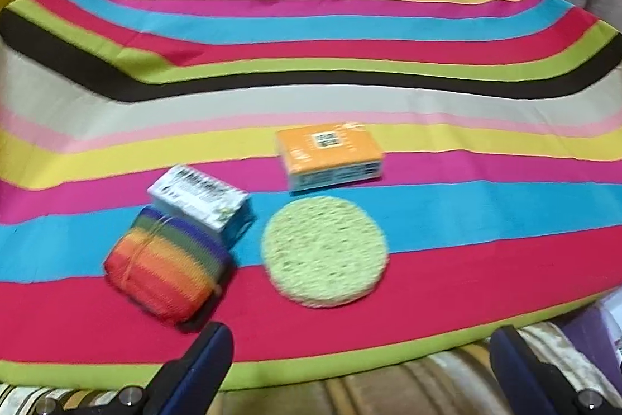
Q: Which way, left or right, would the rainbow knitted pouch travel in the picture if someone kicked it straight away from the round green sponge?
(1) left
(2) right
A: 1
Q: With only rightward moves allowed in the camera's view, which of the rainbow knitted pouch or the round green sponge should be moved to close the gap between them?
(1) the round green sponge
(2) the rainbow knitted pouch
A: 2
